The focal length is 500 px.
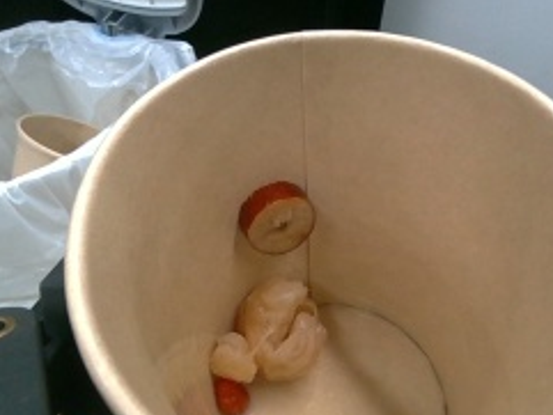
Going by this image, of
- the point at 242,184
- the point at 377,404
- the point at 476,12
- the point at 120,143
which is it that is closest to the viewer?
the point at 120,143

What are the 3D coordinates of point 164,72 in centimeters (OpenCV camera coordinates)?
(-7.9, -9.5, 34.7)

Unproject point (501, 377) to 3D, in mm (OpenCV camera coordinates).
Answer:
(46, 35, 102)

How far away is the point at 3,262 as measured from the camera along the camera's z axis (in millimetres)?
267

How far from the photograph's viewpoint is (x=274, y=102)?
0.11m

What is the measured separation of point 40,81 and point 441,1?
4.887 feet

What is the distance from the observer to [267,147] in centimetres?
12.5

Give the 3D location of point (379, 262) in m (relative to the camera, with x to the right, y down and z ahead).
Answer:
(0.033, 0.018, 0.161)

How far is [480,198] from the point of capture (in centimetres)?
10.5

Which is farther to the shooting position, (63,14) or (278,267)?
(63,14)

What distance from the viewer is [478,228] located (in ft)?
0.36

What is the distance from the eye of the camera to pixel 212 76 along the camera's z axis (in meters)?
0.09

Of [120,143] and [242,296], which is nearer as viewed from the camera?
[120,143]

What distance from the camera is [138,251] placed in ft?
0.29

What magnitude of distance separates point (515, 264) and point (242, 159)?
0.06 metres

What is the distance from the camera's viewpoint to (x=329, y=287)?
175 millimetres

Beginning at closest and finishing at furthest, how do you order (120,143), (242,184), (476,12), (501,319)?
(120,143) < (501,319) < (242,184) < (476,12)

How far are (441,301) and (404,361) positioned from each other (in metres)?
0.03

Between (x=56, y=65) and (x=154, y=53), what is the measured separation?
0.330 ft

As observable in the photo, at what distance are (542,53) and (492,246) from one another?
1.53 m

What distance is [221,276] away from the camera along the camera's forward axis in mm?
145

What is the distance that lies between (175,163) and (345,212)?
68mm

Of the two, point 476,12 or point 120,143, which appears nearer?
point 120,143
